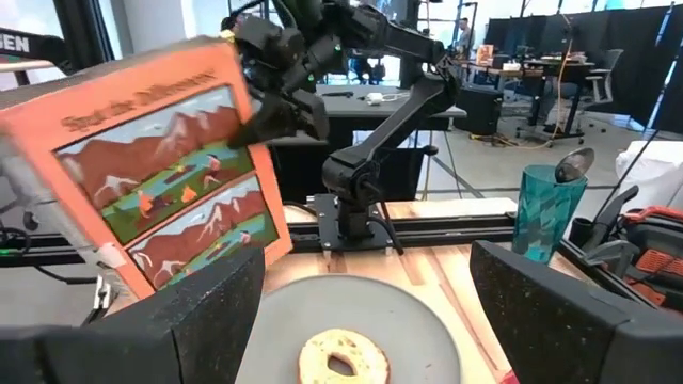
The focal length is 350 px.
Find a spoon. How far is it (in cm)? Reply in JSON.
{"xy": [571, 166], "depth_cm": 55.0}
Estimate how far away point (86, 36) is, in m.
0.400
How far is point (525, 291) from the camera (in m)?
0.081
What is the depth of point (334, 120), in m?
1.000
